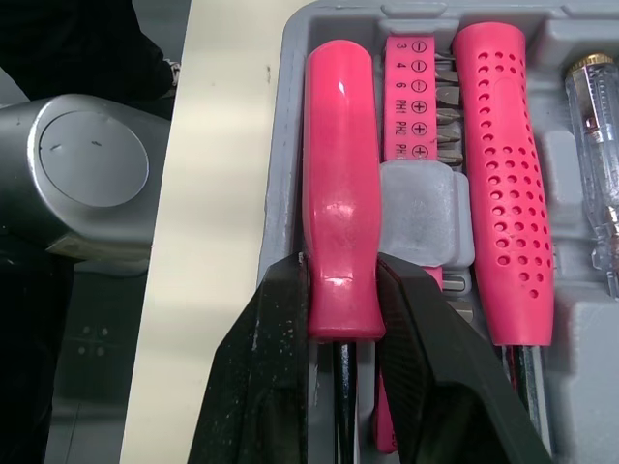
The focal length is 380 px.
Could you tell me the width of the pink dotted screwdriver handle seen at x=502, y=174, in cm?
The pink dotted screwdriver handle seen at x=502, y=174 has a width of 2.1 centimetres.
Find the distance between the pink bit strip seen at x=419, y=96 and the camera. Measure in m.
The pink bit strip seen at x=419, y=96 lies at roughly 0.116 metres from the camera.
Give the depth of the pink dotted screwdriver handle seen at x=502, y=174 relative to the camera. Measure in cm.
The pink dotted screwdriver handle seen at x=502, y=174 has a depth from the camera of 10.7 centimetres.
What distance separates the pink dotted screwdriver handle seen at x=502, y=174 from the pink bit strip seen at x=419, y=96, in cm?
The direct distance between the pink dotted screwdriver handle seen at x=502, y=174 and the pink bit strip seen at x=419, y=96 works out to 3.5 centimetres.
